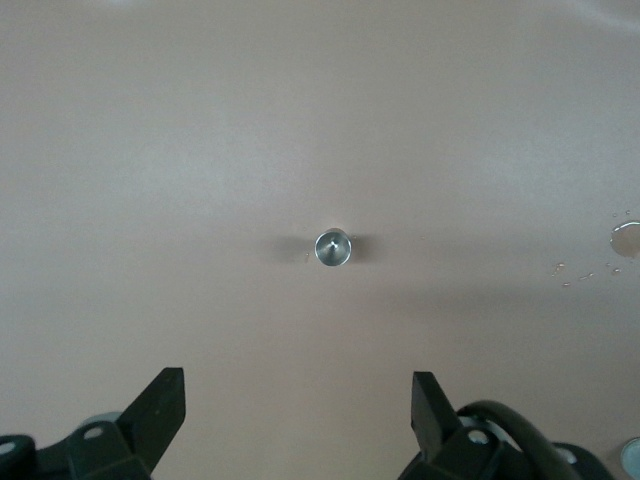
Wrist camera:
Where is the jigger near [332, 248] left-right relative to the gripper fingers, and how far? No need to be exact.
Close to 2 centimeters right.

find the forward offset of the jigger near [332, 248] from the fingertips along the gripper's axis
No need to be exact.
Estimated 39 centimeters.

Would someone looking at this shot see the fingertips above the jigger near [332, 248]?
No.

